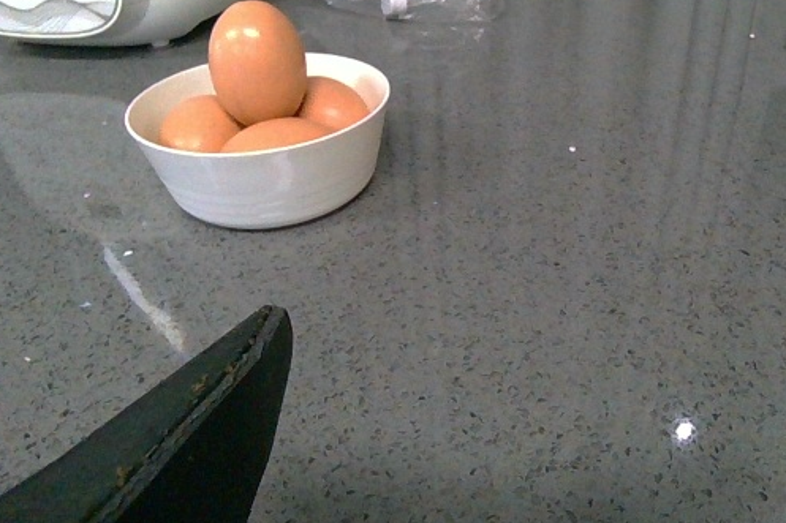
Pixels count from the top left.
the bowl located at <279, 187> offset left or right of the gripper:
Left: 94 millimeters.
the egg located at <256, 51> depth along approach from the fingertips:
194 millimeters.
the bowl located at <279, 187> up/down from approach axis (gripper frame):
Down: 63 millimeters.
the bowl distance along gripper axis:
151 millimeters.
